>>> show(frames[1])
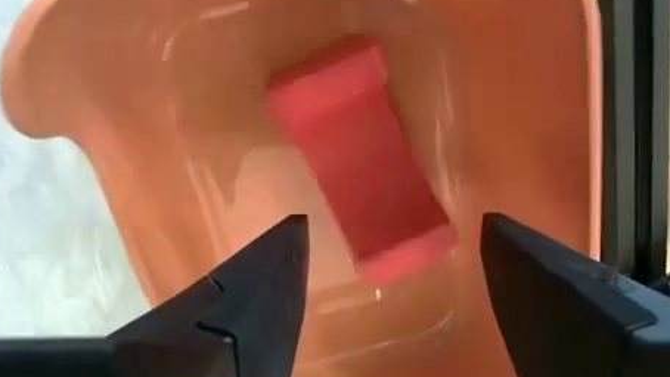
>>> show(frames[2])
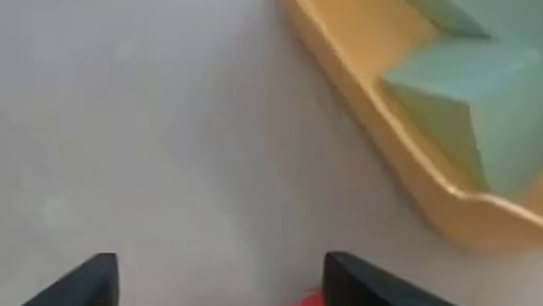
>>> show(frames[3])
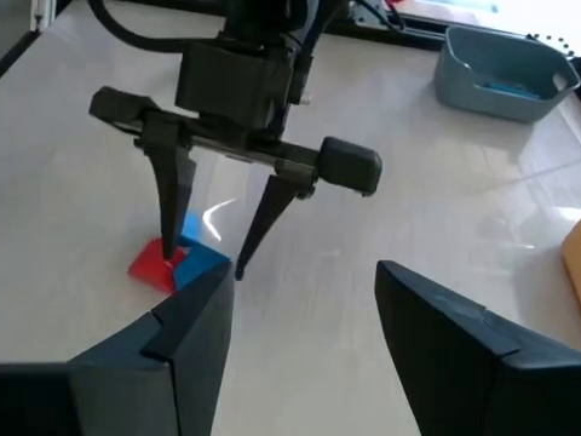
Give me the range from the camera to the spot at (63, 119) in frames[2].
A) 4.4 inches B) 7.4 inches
B) 7.4 inches
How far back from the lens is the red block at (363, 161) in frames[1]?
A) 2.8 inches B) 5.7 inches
B) 5.7 inches
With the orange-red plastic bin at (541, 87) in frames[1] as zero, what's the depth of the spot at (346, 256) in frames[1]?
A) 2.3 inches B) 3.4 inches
A) 2.3 inches
